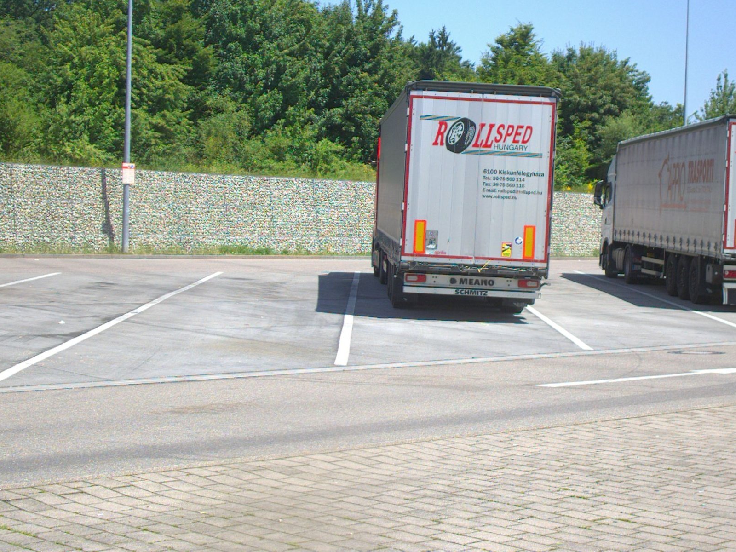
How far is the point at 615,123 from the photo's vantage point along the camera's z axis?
230ft

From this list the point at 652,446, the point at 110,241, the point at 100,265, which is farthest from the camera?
the point at 110,241

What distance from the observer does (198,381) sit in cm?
1693

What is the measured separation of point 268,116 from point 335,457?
156 ft

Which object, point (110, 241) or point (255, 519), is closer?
point (255, 519)

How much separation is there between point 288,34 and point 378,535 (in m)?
51.7

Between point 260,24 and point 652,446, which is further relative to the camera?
point 260,24

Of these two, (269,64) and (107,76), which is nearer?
(107,76)

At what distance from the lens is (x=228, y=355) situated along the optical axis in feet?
64.0

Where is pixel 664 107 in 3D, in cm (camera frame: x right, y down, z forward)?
(1385, -780, 7352)

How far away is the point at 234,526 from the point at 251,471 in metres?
1.50

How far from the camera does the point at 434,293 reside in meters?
29.6

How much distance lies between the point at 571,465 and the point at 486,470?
59 centimetres

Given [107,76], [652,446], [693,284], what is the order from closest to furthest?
1. [652,446]
2. [693,284]
3. [107,76]

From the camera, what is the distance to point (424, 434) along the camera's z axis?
12.0 meters

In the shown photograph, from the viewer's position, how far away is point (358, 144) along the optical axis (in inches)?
2387

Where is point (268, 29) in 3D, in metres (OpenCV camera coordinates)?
(-3.59, -8.86, 56.93)

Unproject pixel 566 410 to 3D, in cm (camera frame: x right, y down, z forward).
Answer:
(175, 118, 1388)

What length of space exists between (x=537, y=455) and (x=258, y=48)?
4825 cm

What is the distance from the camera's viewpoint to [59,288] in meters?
30.7

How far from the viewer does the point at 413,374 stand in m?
17.8

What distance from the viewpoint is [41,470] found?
986 centimetres

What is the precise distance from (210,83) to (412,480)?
158 ft
